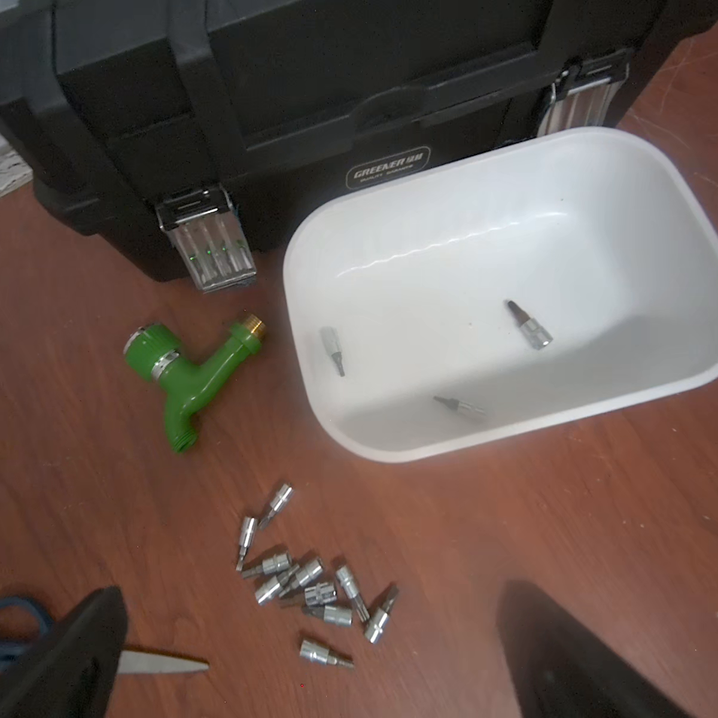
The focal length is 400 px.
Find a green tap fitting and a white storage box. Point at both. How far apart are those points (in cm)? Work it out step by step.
Green tap fitting: at (191, 382), depth ≈ 29.3 cm
White storage box: at (562, 222), depth ≈ 30.8 cm
Offset in the image plane ≈ 30.2 cm
Depth offset = 30.8 - 29.3 = 1.5 cm
Straight-line distance = sqrt(offset in the image plane^2 + depth offset^2) = sqrt(30.2^2 + 1.5^2) = 30.2 cm
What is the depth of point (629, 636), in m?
0.240
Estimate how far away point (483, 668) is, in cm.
24.5
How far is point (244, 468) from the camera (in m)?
0.295
